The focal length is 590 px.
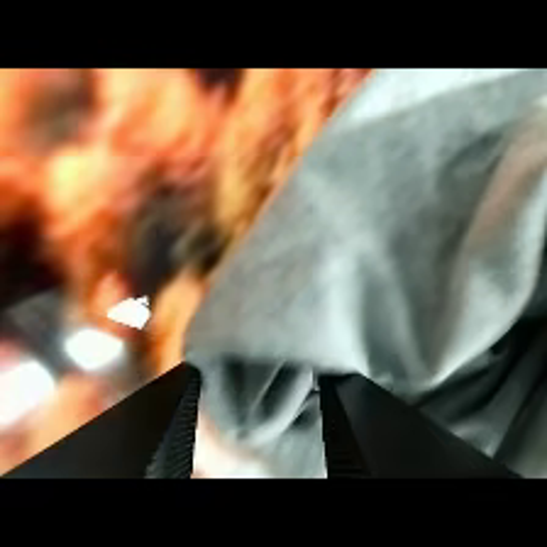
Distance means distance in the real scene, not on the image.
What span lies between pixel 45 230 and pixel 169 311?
0.144 ft

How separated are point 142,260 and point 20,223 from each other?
0.032 m

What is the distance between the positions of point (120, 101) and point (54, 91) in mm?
14

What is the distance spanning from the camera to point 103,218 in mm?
124

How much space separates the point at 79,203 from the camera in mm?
119

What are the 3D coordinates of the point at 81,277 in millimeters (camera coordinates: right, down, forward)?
(-38, -1, 128)

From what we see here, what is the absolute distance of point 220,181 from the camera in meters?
0.143

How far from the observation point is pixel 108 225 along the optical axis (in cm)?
12.6

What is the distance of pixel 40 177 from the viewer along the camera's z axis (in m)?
0.110

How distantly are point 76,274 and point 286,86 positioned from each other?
68 millimetres

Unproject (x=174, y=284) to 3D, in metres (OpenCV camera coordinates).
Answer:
(-0.020, 0.000, 0.148)

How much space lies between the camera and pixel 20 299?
119 mm

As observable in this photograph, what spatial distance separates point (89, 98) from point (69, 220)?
0.025 meters

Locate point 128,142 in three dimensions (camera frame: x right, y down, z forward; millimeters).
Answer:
(-26, -29, 120)

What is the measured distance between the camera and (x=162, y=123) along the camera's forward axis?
0.124m

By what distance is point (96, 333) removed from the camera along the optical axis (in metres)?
0.138

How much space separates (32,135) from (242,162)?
54mm

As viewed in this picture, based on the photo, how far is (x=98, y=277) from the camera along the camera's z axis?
0.429ft
